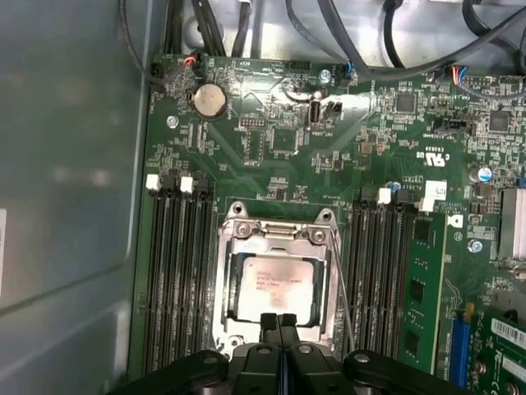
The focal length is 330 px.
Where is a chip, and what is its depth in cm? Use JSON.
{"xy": [499, 118], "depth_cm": 20.0}
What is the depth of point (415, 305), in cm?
18.4
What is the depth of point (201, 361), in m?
0.103
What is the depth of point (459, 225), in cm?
20.1
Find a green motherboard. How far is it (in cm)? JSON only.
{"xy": [412, 160], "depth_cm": 20.2}
